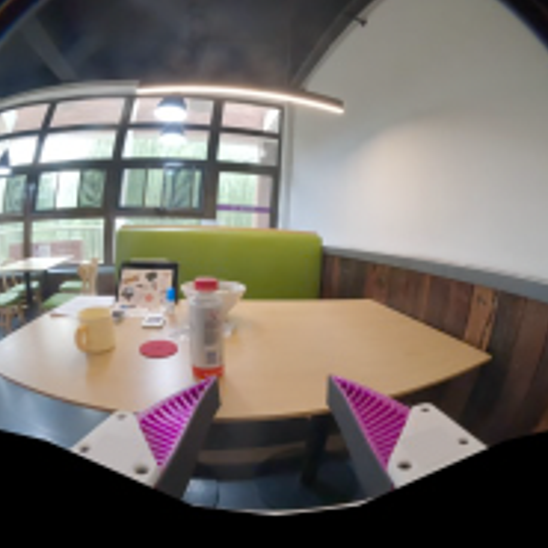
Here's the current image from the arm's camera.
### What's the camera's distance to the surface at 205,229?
149.1 centimetres

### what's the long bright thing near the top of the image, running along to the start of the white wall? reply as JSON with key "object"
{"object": "strip light"}

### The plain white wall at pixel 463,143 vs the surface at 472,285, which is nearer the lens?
The surface at 472,285

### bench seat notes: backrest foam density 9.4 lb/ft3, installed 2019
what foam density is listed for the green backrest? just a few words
9.4 lb/ft3

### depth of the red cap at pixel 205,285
40.4 centimetres

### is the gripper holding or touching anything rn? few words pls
No, nothing

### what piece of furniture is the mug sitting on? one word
table

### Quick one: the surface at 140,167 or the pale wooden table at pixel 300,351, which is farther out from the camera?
The surface at 140,167

